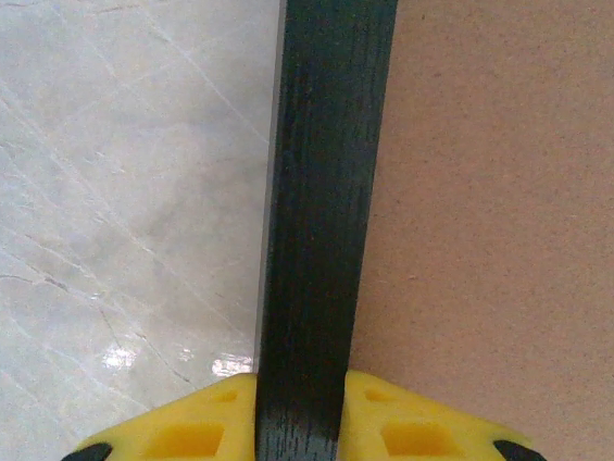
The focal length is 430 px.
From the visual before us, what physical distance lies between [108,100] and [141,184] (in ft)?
0.064

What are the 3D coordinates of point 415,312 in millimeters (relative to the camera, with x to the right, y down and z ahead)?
(29, 22, 114)

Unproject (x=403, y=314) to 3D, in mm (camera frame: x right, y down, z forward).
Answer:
(26, 22, 114)

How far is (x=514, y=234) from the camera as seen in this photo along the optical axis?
0.371 feet

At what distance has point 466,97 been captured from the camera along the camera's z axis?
0.335ft

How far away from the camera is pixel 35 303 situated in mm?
102

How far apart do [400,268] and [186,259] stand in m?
0.054

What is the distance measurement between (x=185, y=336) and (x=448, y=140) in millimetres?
82

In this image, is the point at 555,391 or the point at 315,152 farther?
the point at 555,391

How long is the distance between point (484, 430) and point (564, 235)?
0.071 m

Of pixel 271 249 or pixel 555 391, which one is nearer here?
pixel 271 249

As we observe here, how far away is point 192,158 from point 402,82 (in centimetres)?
5.1

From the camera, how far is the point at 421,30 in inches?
3.82

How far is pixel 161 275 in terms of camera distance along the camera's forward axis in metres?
0.104

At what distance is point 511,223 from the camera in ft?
0.367

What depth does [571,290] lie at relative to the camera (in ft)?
0.393

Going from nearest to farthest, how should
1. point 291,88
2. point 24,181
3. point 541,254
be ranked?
1. point 291,88
2. point 24,181
3. point 541,254

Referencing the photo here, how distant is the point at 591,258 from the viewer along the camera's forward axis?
118mm

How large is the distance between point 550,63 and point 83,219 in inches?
4.60

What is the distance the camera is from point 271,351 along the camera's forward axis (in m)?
0.081

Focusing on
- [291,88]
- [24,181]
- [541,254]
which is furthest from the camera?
[541,254]

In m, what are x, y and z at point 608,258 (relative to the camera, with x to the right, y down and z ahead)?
(0.083, 0.008, 0.119)

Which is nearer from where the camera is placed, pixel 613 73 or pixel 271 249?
pixel 271 249
